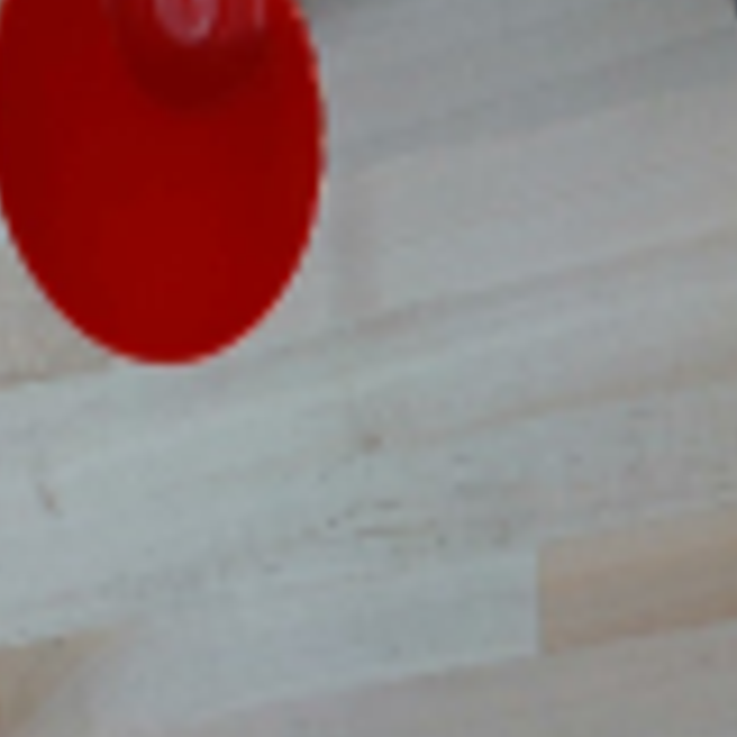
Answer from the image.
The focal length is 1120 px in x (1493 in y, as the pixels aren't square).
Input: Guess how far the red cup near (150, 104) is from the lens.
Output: Approximately 0.356 m
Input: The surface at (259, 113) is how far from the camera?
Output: Approximately 0.339 m
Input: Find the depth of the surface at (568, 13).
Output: Approximately 0.349 m
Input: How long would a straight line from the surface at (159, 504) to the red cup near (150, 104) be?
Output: Approximately 0.098 m
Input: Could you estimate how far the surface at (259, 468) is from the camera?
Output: Approximately 0.376 m
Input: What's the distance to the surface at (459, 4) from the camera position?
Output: Approximately 0.347 m
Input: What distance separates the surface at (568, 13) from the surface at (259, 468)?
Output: Approximately 0.145 m
